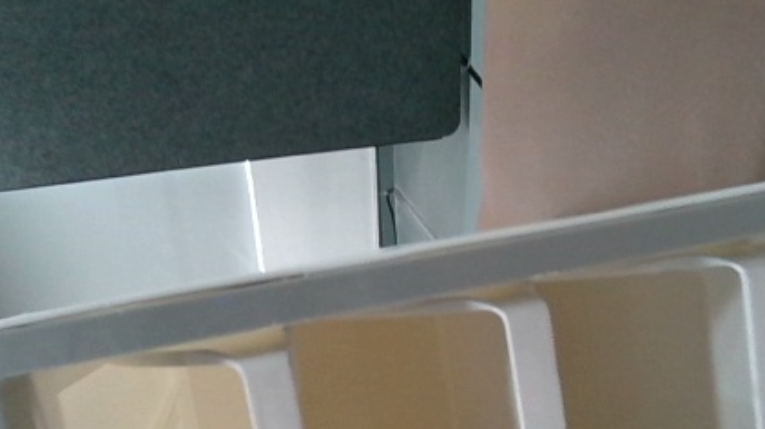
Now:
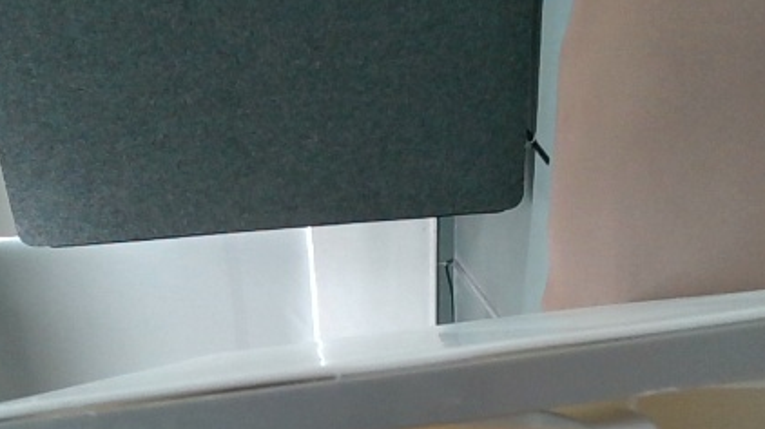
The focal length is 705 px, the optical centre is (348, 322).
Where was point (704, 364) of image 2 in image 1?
[576, 254]
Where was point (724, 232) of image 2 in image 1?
[629, 152]
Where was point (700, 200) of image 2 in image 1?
[609, 123]
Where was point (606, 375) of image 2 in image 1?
[505, 264]
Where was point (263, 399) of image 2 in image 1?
[252, 293]
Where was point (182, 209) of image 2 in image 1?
[116, 147]
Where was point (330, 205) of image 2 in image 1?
[269, 138]
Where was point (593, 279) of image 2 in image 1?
[521, 200]
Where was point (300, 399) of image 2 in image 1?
[279, 291]
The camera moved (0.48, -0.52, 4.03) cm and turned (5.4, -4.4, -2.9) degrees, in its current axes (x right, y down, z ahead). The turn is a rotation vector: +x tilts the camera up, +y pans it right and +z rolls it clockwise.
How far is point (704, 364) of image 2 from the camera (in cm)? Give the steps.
Match in image 1: (576, 254)
Lens distortion: small
Corrected for the turn = (576, 254) rotated by (-5.4, 4.4, 2.9) degrees = (638, 333)
Parallax in x = 638 - 704 = -66 px
Pixels from centre = 638 - 348 = 290 px
Depth = (focal length * move right - pixels from centre * move ahead) / parallax = (705 * 0.48 - 290 * 4.03) / (-66) = (338.4 - 1168.7) / (-66) = -830.3 / (-66) = 12.6 cm
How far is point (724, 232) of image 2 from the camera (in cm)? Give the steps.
Match in image 1: (629, 152)
Lens distortion: small
Corrected for the turn = (629, 152) rotated by (-5.4, 4.4, 2.9) degrees = (695, 232)
Parallax in x = 695 - 724 = -29 px
Pixels from centre = 695 - 348 = 347 px
Depth = (focal length * move right - pixels from centre * move ahead) / parallax = (705 * 0.48 - 347 * 4.03) / (-29) = (338.4 - 1398.41) / (-29) = -1060.01 / (-29) = 36.6 cm
